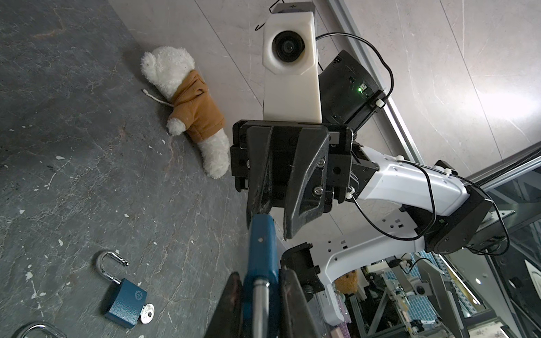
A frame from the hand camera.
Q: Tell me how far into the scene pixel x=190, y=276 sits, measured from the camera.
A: The depth is 14.7 inches.
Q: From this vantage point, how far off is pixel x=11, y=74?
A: About 10.6 inches from the camera.
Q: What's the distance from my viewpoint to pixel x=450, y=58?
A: I'd estimate 23.8 inches.
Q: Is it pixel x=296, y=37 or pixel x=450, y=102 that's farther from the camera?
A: The more distant is pixel x=450, y=102.
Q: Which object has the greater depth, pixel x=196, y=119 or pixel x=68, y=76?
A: Pixel x=196, y=119 lies farther out.
